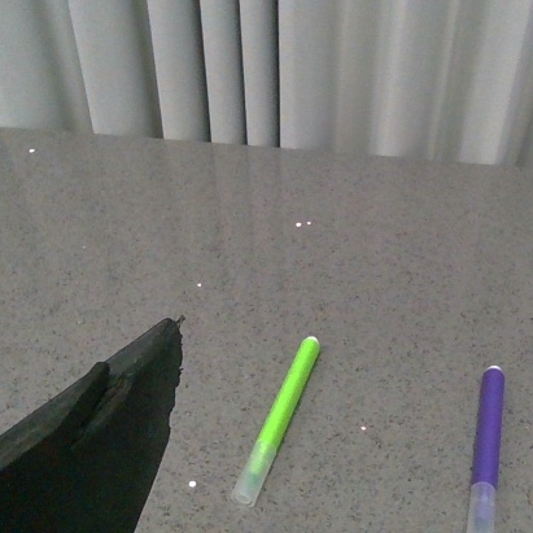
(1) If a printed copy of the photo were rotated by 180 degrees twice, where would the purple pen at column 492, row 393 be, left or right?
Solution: right
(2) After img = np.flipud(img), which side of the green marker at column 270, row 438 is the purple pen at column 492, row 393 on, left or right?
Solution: right
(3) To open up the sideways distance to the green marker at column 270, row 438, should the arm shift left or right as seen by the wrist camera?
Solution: right
